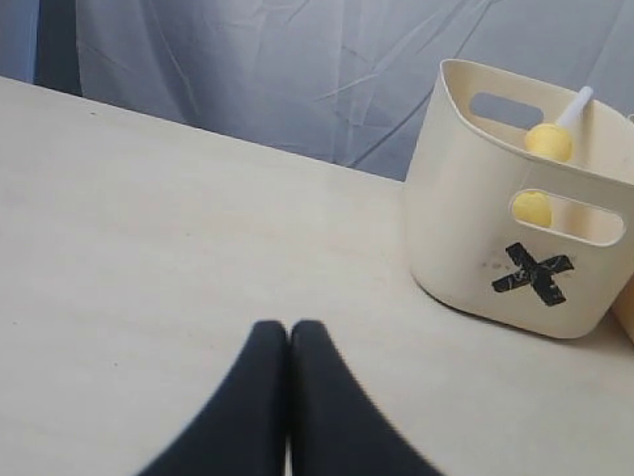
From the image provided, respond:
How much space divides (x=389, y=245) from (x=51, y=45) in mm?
672

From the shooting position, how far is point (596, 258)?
48.2 cm

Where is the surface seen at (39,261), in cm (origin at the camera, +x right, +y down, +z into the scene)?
(-18.9, 1.6, 43.7)

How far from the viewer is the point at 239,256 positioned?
508 mm

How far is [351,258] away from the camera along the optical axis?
0.554m

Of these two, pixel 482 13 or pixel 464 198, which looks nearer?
pixel 464 198

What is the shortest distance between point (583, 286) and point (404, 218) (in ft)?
0.631

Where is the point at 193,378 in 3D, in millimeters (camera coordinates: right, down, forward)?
(-74, 83, 390)

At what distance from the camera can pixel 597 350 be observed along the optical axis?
54.2cm

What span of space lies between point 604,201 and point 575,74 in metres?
0.402

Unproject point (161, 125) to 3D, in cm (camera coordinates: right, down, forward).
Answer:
(-16.5, -11.9, 67.2)

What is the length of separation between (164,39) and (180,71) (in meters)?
0.048

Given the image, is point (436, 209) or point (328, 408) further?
point (436, 209)

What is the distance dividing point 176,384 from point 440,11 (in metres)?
0.570

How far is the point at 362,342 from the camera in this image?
46.3 centimetres

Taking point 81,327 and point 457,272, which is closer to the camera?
point 81,327

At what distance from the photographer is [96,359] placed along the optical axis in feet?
1.245

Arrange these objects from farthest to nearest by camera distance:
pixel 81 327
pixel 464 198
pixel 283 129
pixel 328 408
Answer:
pixel 283 129, pixel 464 198, pixel 81 327, pixel 328 408

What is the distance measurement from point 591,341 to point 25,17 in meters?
0.888

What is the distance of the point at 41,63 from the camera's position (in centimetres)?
98.7

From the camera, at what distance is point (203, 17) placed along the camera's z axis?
2.712ft

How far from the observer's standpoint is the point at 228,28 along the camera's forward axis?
0.821 meters

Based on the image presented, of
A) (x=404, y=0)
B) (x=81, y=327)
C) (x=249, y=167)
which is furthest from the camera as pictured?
(x=404, y=0)
